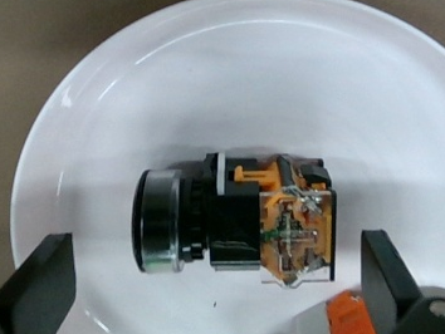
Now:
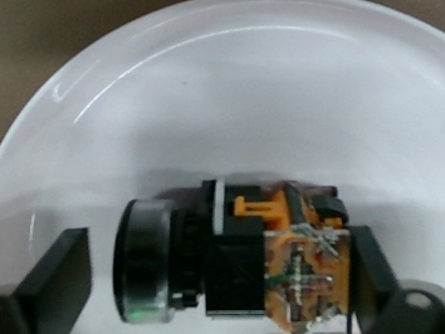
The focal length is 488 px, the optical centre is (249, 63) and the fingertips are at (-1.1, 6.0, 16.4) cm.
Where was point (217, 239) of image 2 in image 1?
[220, 200]
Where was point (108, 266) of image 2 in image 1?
[128, 227]
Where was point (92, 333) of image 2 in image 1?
[112, 289]
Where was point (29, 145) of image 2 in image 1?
[55, 127]
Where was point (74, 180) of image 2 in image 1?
[96, 155]
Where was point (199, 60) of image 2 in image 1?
[202, 50]
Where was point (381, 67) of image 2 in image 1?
[360, 55]
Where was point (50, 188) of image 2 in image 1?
[76, 163]
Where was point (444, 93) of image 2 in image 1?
[413, 78]
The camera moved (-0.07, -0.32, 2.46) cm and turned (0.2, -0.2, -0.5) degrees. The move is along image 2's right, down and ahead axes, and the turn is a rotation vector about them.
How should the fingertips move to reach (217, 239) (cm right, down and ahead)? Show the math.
In image 1: (220, 200)
Lens distortion: small
Corrected for the turn = (220, 200) rotated by (-0.2, 0.2, 0.5) degrees = (220, 202)
Shift in y = 202 - 239 = -37 px
Pixels from centre = 202 - 63 = 139 px
Depth = (focal length * move down - pixels from centre * move ahead) / shift = (488 * (-0.32) - 139 * 2.46) / (-37) = (-156.16 - 341.94) / (-37) = -498.1 / (-37) = 13.5 cm
Right of the camera = (x - centre x) * depth / focal length = (217 - 249) * 13.5 / 488 = -0.9 cm
Down from the camera = (y - centre y) * depth / focal length = (239 - 63) * 13.5 / 488 = 4.9 cm
From the fingertips = (right, down, depth) - fingertips = (-0.9, 4.9, 13.5) - (-1.1, 6.0, 16.4) = (0.2, -1.1, -2.9) cm
Between the fingers? maybe
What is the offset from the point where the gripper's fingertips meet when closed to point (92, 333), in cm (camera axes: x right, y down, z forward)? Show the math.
In image 1: (112, 289)
Lens distortion: small
Corrected for the turn = (112, 289) rotated by (-0.2, 0.2, 0.5) degrees = (112, 290)
Shift in y = 290 - 333 = -43 px
Pixels from centre = 290 - 63 = 227 px
Depth = (focal length * move down - pixels from centre * move ahead) / shift = (488 * (-0.32) - 227 * 2.46) / (-43) = (-156.16 - 558.42) / (-43) = -714.58 / (-43) = 16.6 cm
Right of the camera = (x - centre x) * depth / focal length = (92 - 249) * 16.6 / 488 = -5.3 cm
Down from the camera = (y - centre y) * depth / focal length = (333 - 63) * 16.6 / 488 = 9.2 cm
From the fingertips = (right, down, depth) - fingertips = (-5.3, 9.2, 16.6) - (-1.1, 6.0, 16.4) = (-4.2, 3.2, 0.2) cm
Between the fingers? no
